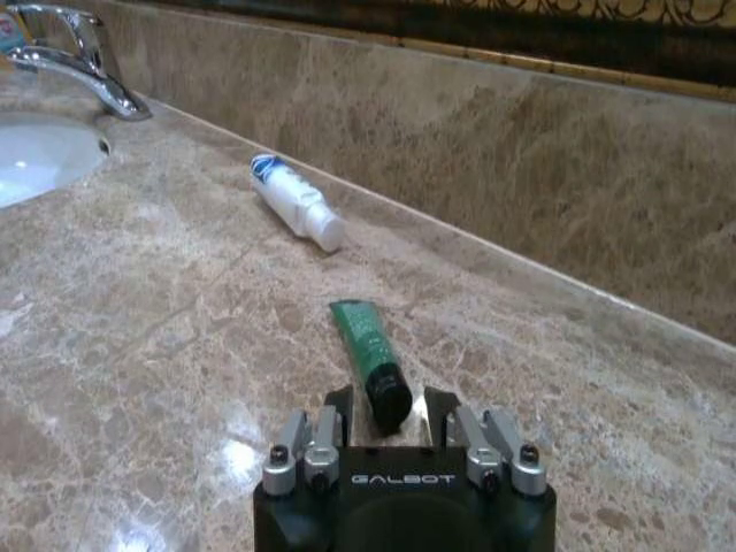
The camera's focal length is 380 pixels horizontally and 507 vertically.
the green tube near column 369, row 361 z-depth: 221 millimetres
point column 274, row 366 z-depth: 255 millimetres
point column 622, row 427 z-depth: 226 millimetres
point column 604, row 291 z-depth: 317 millimetres
the white-and-blue tube near column 296, row 201 z-depth: 356 millimetres
point column 215, row 482 z-depth: 196 millimetres
point column 522, row 391 camera depth: 245 millimetres
depth of point column 519, row 291: 319 millimetres
